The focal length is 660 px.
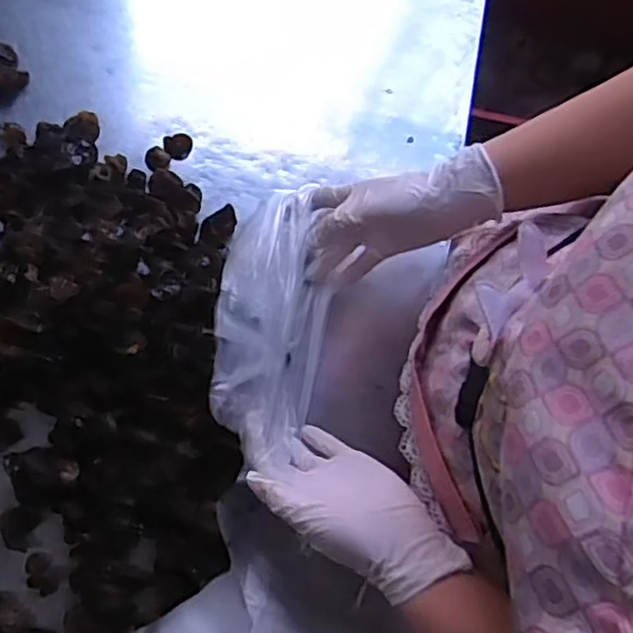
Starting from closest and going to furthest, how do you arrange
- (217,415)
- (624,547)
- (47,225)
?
(624,547)
(217,415)
(47,225)

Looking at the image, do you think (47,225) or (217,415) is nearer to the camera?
(217,415)

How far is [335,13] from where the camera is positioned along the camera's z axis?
69.4 centimetres

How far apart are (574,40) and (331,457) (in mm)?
1443

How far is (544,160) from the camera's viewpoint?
0.52 metres

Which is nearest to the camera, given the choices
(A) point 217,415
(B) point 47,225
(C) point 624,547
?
(C) point 624,547

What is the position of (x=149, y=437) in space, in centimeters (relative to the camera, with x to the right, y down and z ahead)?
(-14.4, 9.9, 55.7)

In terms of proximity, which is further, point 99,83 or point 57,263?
point 99,83

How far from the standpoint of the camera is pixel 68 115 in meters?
0.62

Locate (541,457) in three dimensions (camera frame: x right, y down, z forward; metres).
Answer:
(0.083, 0.052, 0.294)

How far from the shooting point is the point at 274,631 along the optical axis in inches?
21.06

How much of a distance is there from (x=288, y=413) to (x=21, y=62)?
438mm

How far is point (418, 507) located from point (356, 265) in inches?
8.12

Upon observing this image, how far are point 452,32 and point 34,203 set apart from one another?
18.54 inches

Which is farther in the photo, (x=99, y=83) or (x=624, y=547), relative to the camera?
(x=99, y=83)

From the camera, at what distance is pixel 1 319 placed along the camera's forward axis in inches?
20.62

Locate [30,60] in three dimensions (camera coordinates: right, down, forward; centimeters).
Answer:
(-29.6, -26.6, 61.5)

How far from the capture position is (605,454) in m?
0.28

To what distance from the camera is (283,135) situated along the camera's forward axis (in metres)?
0.65

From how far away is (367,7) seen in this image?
70.2 centimetres

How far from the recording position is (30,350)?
529mm

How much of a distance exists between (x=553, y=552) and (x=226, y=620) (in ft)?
1.01

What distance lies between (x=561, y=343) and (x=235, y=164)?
0.41 metres
